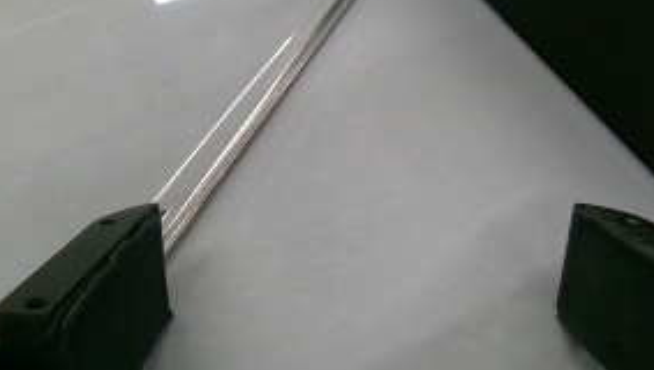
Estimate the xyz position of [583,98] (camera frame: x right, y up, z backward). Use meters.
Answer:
(0.065, 0.022, -0.129)

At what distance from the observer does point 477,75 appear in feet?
0.444

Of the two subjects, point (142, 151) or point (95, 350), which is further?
point (142, 151)

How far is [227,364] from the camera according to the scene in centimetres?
9.8

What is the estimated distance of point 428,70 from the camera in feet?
0.446

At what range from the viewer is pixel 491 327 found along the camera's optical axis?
0.334ft

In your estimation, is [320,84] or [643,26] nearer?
[643,26]

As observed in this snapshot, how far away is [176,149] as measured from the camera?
4.87 inches

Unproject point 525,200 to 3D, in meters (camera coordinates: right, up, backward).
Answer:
(0.046, -0.004, -0.117)

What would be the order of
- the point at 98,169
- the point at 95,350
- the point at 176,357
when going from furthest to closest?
the point at 98,169 → the point at 176,357 → the point at 95,350

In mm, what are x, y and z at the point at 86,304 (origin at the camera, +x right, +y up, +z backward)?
(-31, -16, -64)

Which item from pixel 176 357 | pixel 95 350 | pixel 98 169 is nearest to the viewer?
pixel 95 350

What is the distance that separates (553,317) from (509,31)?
81 millimetres

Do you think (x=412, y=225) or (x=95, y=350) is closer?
(x=95, y=350)

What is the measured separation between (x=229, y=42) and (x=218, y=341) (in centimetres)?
8.2

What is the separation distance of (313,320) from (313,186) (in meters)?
0.032

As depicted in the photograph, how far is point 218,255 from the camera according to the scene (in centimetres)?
10.9

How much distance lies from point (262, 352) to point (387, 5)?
10.3 cm

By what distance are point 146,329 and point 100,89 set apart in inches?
3.04

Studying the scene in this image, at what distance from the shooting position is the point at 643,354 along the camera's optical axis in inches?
2.84

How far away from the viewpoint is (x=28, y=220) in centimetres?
11.4

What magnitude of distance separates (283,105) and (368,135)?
0.93 inches

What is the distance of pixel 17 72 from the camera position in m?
0.136
